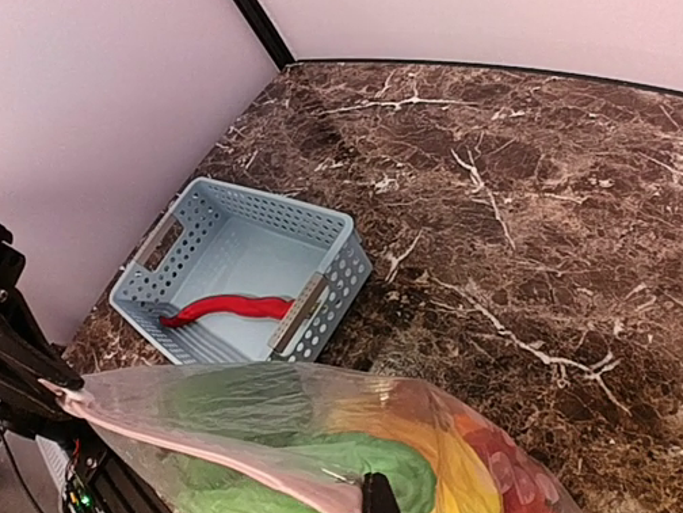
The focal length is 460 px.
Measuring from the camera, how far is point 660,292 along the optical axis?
34.5cm

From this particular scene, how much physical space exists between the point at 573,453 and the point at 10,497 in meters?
0.80

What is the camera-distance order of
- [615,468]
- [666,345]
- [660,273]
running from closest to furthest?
[615,468], [666,345], [660,273]

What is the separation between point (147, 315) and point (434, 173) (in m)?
0.42

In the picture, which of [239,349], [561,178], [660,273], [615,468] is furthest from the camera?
[239,349]

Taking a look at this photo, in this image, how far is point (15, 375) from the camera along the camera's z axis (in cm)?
16.0

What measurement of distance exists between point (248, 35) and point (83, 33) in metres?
0.34

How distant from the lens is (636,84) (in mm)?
489

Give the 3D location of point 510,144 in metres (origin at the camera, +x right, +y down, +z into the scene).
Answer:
(0.199, -0.133, 0.515)

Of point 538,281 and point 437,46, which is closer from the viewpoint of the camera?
point 538,281

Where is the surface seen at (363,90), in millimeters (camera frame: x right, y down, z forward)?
(34, -263, 705)

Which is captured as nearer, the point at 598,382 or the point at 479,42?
the point at 598,382

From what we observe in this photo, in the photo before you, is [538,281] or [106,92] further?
[106,92]

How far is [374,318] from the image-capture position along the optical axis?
46.7 centimetres

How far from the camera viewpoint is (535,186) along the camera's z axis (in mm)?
466

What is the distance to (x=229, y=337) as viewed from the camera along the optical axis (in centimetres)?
53.2

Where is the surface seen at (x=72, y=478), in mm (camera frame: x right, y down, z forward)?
(-373, 302, 517)

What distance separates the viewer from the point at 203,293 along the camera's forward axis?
595mm

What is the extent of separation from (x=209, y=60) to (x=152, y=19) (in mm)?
144

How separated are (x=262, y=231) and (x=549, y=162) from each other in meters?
0.37

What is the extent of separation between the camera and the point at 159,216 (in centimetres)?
81.1

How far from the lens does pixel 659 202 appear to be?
1.273ft

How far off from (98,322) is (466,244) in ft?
1.91
